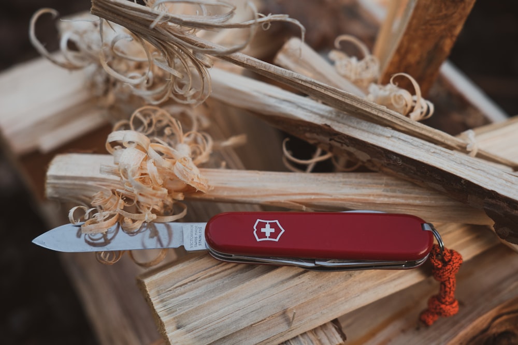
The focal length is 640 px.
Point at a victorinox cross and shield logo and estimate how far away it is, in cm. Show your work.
Position in the image: (268, 230)
Endpoints: (254, 229), (284, 231)
Size in pixels = sqrt((284 - 254)**2 + (231 - 229)**2) = 30 px
Physical size ~ 1.2 cm
Distance = focal length * physical size / size in pixels = 640 * 1.2 / 30 = 25.6 cm
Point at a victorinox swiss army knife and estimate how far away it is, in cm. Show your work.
Position in the image: (275, 239)
Endpoints: (36, 239), (440, 242)
Size in pixels = sqrt((440 - 36)**2 + (242 - 239)**2) = 404 px
Physical size ~ 15.9 cm
Distance = focal length * physical size / size in pixels = 640 * 15.9 / 404 = 25.2 cm
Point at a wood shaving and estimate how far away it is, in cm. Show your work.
Position in the image: (148, 171)
Endpoints: (91, 234), (194, 117)
Size in pixels = sqrt((194 - 91)**2 + (234 - 117)**2) = 156 px
Physical size ~ 6.3 cm
Distance = focal length * physical size / size in pixels = 640 * 6.3 / 156 = 25.8 cm
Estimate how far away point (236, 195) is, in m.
0.268
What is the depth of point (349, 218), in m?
0.253
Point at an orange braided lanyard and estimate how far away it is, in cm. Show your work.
Position in the image: (447, 286)
Endpoints: (430, 325), (448, 249)
Size in pixels = sqrt((448 - 430)**2 + (325 - 249)**2) = 78 px
Physical size ~ 3.2 cm
Distance = focal length * physical size / size in pixels = 640 * 3.2 / 78 = 26.3 cm
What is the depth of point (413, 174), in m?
0.257
